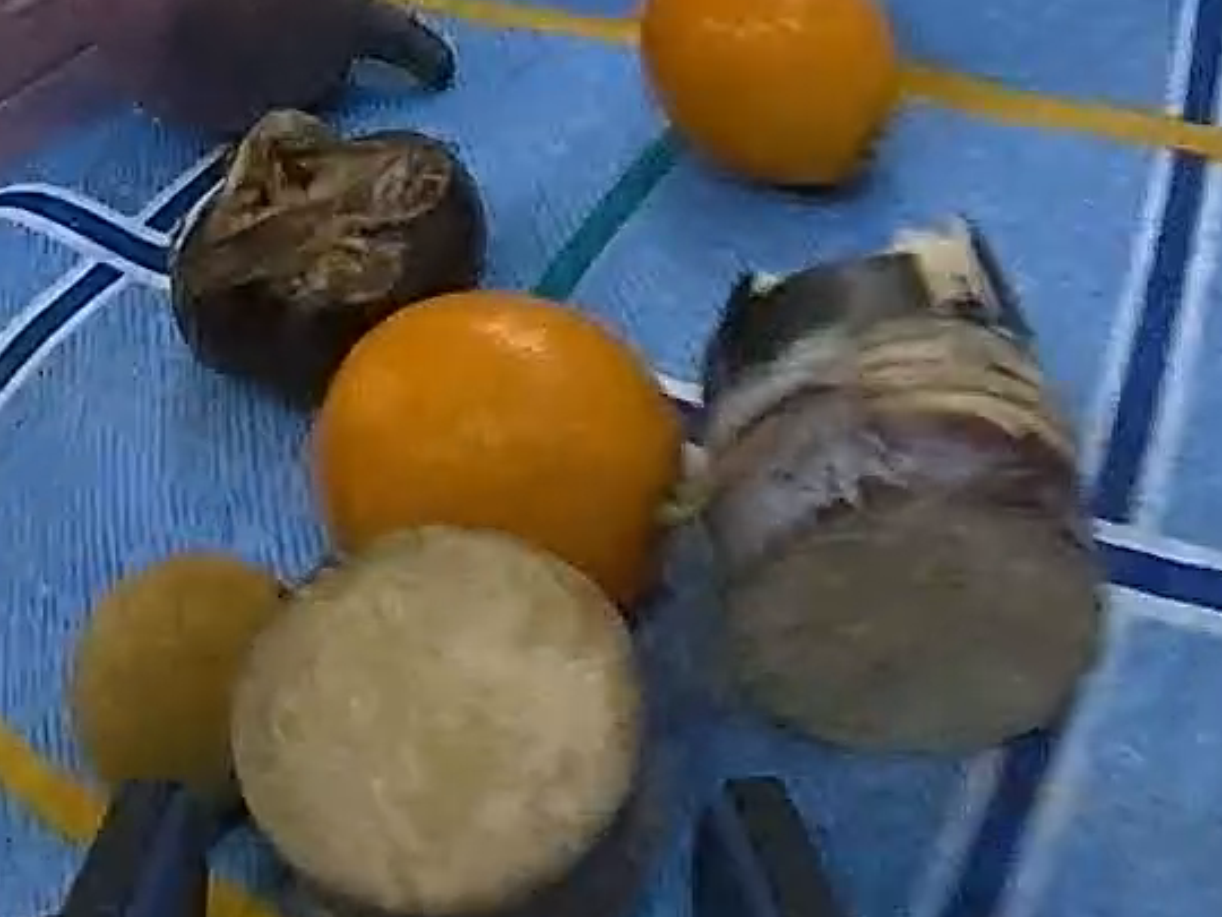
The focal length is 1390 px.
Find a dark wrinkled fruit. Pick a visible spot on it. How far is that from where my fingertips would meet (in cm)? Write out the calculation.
Where the fingertips would meet: at (450, 838), depth ≈ 12.9 cm
Dark wrinkled fruit: at (329, 250), depth ≈ 17.2 cm
Ahead = object depth − fingertip depth = 17.2 − 12.9 = 4.3 cm
Right of the fingertips ≈ -1.5 cm
Down from the fingertips ≈ -6.2 cm
Total distance = √(ahead² + right² + down²) = √(4.3² + (-1.5)² + (-6.2)²) = 7.7 cm
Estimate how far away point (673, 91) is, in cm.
19.5
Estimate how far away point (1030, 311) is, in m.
0.170
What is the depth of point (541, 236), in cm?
20.0
